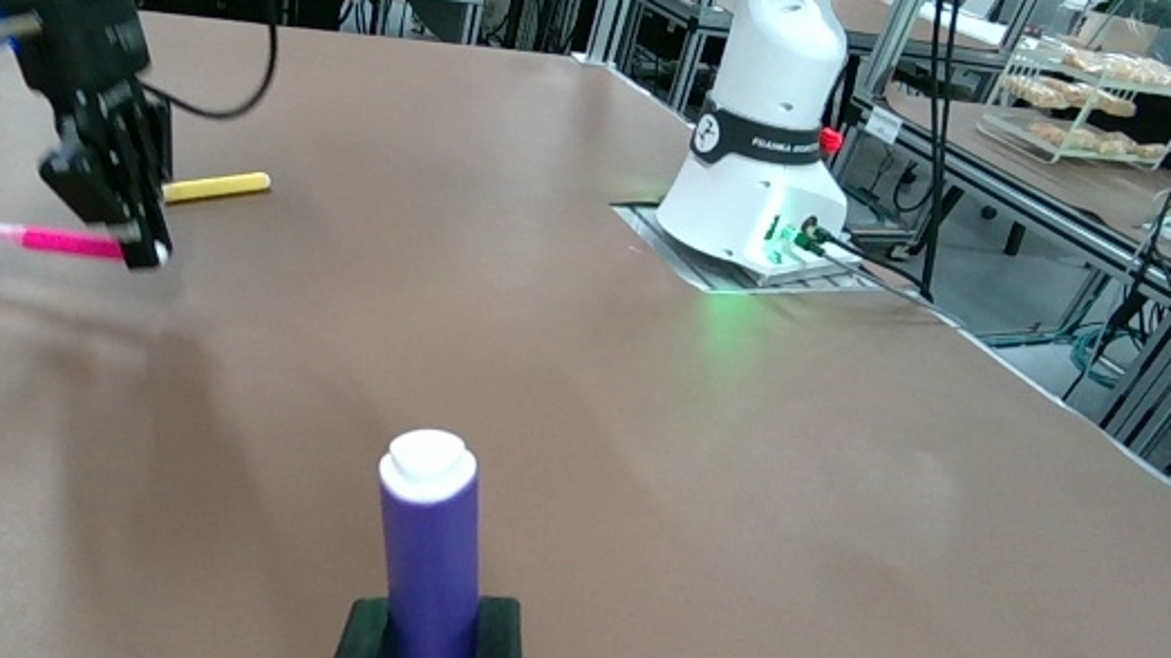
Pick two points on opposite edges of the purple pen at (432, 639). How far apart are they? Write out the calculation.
True span ~ 1.3 cm
Edges: (396, 640), (472, 639)
Span in pixels = sqrt((472 - 396)**2 + (640 - 639)**2) = 76 px
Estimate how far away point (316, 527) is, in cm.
49.3
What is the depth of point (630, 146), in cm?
120.1
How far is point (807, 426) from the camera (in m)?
0.680
